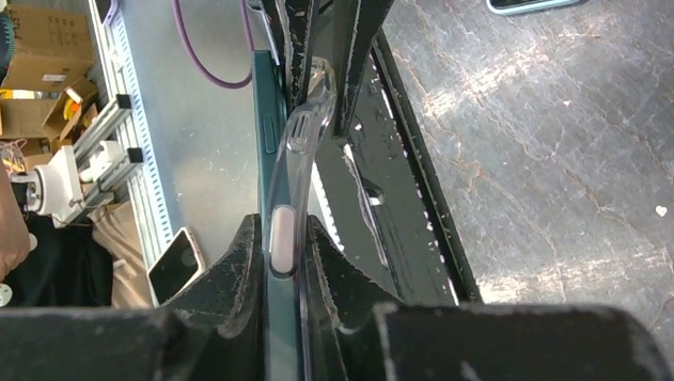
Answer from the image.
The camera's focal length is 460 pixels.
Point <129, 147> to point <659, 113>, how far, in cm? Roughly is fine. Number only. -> 75
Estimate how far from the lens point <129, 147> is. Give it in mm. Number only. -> 791
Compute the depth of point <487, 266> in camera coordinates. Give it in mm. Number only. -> 424
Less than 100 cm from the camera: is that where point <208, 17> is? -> yes
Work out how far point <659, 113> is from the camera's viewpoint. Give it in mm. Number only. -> 336
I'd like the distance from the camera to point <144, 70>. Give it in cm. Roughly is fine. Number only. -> 78
